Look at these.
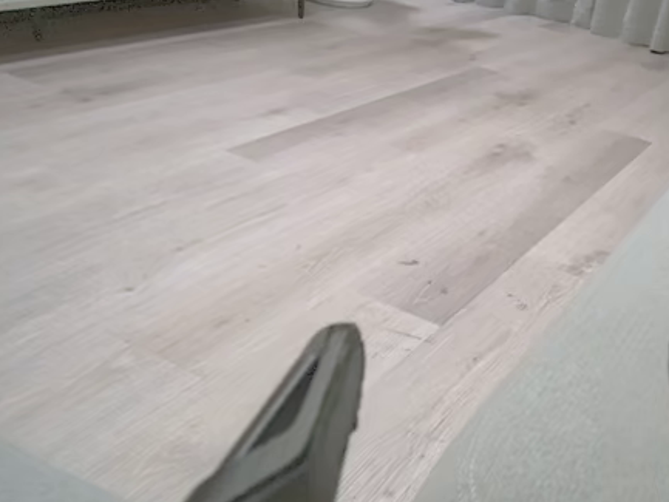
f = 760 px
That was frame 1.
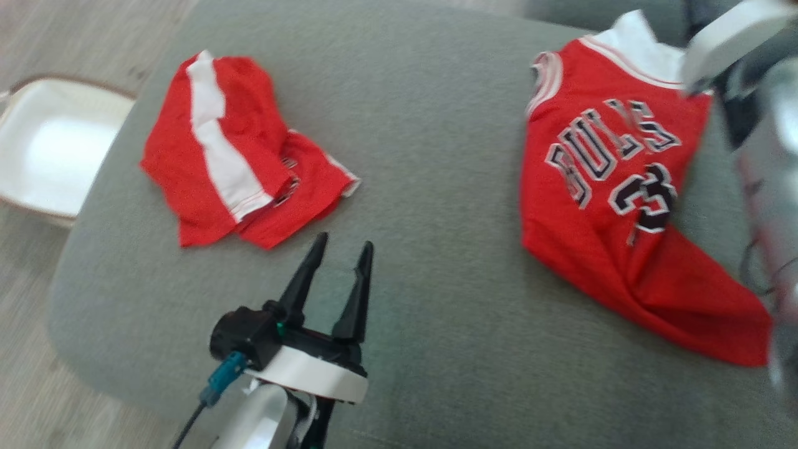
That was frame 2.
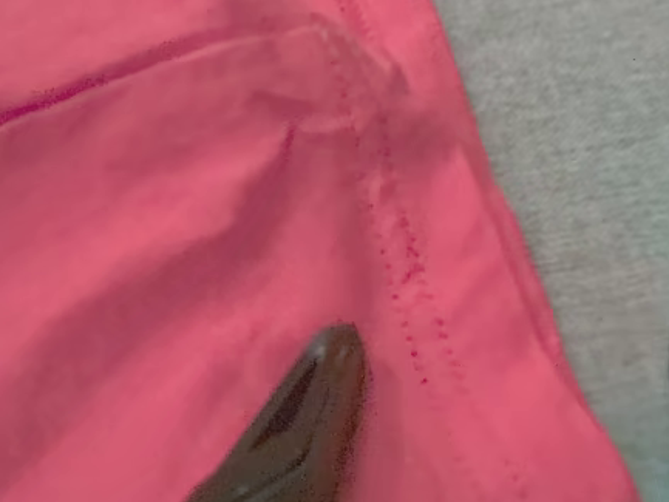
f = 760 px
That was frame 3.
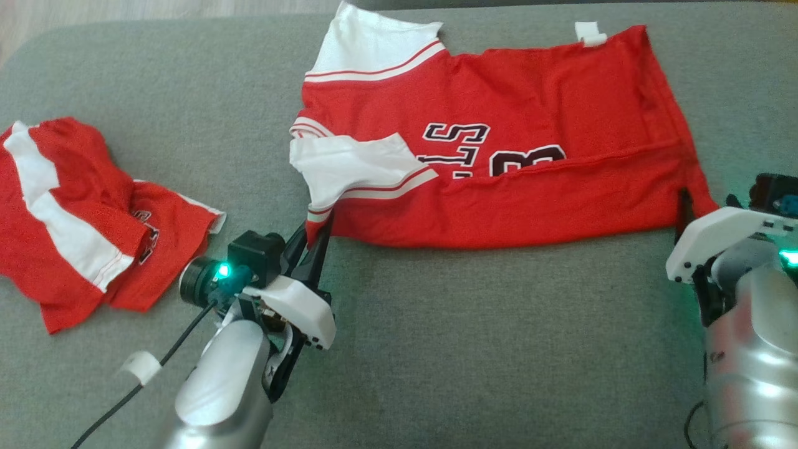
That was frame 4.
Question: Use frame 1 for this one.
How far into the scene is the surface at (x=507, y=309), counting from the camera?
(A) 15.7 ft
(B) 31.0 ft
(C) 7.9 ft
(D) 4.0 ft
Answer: D

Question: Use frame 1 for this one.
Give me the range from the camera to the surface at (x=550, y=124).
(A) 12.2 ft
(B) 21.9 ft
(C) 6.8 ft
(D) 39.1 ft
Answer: C

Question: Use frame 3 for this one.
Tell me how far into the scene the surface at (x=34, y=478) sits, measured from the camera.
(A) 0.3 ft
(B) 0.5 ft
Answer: A

